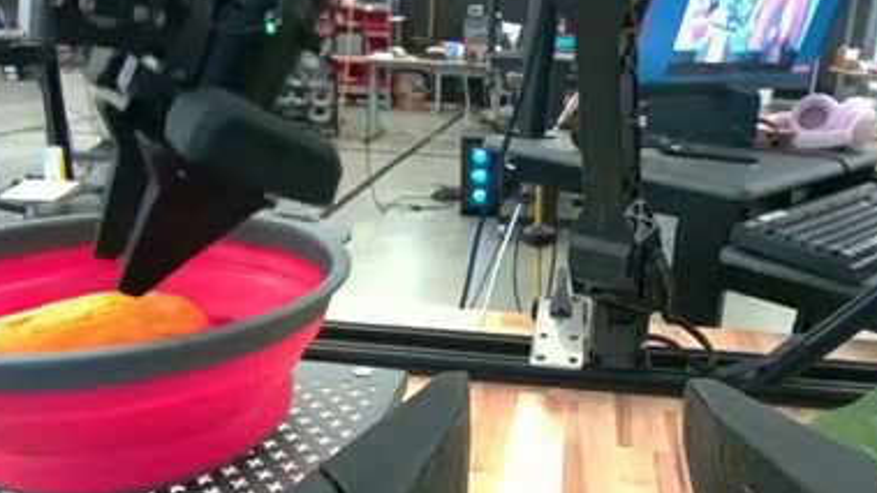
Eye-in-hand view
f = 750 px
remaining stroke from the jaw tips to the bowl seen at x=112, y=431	0.140 m
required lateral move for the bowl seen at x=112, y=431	Left
